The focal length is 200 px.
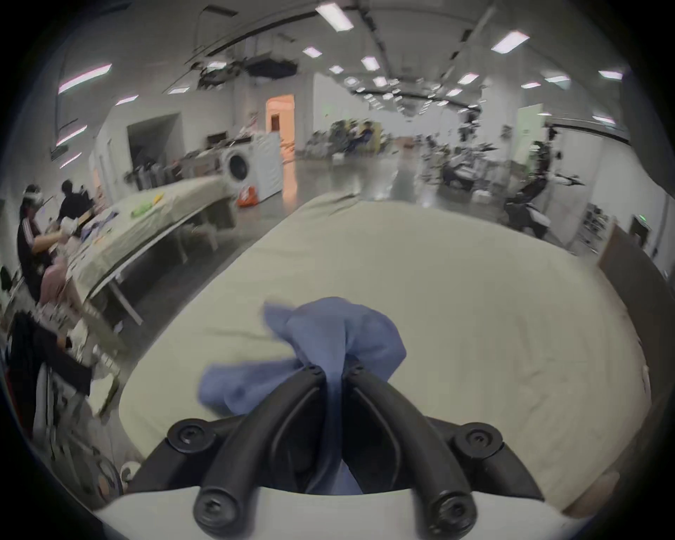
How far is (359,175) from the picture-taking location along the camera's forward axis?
3.665 m

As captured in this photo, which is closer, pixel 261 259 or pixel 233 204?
pixel 261 259

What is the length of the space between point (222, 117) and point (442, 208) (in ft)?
25.225

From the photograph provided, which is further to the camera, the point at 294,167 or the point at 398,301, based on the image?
the point at 294,167

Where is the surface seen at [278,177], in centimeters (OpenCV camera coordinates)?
(-82.1, -131.3, 253.1)

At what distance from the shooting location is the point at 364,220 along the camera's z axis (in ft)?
2.416

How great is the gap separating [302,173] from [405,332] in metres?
4.220

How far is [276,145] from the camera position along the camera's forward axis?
87.79 inches

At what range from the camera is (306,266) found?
51.0 centimetres

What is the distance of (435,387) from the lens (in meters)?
0.258

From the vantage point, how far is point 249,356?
11.94 inches

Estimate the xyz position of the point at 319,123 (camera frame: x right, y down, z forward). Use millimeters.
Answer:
(-649, -5277, 5861)

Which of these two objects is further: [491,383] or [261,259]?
[261,259]

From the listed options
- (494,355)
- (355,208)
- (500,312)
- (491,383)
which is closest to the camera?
(491,383)

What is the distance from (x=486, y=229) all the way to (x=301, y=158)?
6544 mm

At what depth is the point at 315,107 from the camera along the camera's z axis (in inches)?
214.20

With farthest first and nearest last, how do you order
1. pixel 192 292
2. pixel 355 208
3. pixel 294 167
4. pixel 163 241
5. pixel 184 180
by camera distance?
pixel 294 167, pixel 163 241, pixel 184 180, pixel 192 292, pixel 355 208

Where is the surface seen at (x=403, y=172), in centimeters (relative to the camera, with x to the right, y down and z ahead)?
(154.2, -233.3, 418.6)

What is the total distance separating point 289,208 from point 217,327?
1985 mm

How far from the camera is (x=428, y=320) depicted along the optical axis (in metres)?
0.369

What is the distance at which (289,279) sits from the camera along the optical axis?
0.468 meters

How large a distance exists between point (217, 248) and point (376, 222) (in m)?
1.379

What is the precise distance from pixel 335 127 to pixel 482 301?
22.828ft
